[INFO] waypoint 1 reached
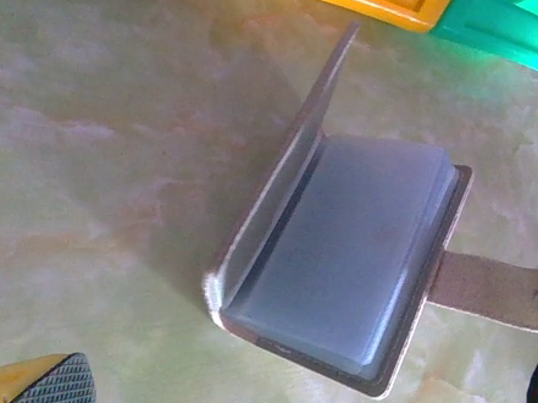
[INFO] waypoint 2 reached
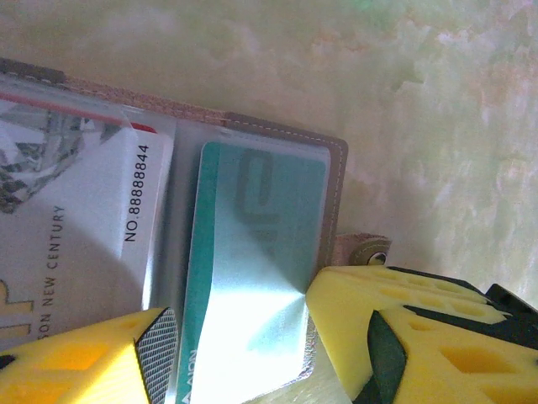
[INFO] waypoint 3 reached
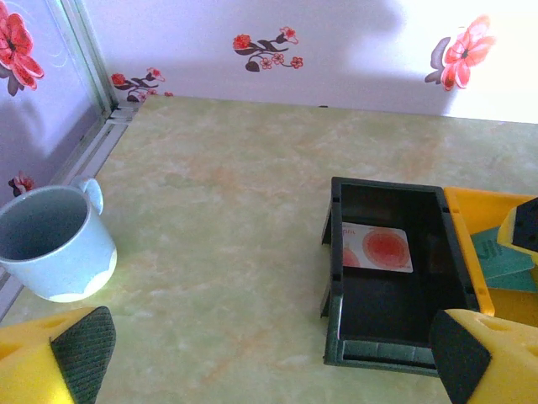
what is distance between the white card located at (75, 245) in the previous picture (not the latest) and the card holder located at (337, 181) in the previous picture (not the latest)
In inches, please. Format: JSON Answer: {"result_in": 4.0}
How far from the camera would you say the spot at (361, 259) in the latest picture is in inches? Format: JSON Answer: {"result_in": 14.5}
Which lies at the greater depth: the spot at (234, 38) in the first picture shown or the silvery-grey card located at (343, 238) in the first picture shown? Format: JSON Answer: {"result": "spot at (234, 38) in the first picture shown"}
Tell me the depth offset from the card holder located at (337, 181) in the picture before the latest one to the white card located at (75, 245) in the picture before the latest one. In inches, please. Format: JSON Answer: {"result_in": -2.7}
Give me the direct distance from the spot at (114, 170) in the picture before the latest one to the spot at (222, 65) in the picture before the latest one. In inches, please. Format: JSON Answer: {"result_in": 2.0}
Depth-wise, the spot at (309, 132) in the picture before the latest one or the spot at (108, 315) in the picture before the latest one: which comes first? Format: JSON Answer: {"result": "spot at (108, 315) in the picture before the latest one"}
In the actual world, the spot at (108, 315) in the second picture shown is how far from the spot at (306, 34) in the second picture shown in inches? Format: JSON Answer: {"result_in": 4.5}
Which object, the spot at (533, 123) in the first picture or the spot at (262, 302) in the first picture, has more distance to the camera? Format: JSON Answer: {"result": "spot at (533, 123) in the first picture"}
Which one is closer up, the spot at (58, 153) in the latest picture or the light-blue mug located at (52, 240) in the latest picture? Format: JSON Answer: {"result": "light-blue mug located at (52, 240) in the latest picture"}
